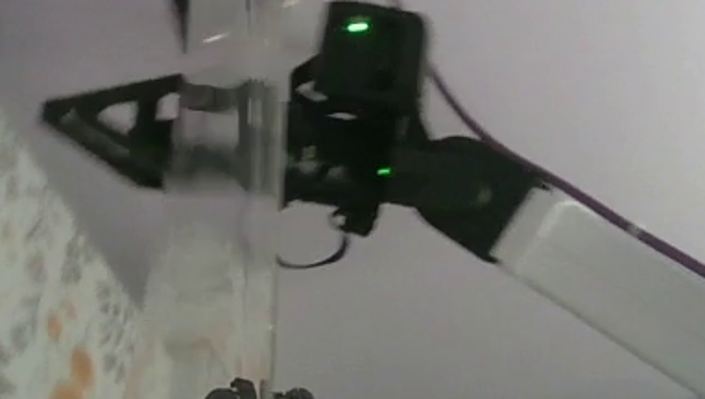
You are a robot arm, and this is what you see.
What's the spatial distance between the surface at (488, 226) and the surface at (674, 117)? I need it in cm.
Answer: 29.8
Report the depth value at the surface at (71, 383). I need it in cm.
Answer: 52.6
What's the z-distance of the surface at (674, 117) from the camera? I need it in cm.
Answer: 68.1
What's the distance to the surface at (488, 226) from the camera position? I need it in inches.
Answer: 18.2
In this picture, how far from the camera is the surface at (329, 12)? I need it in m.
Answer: 0.486
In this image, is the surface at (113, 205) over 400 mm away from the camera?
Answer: yes
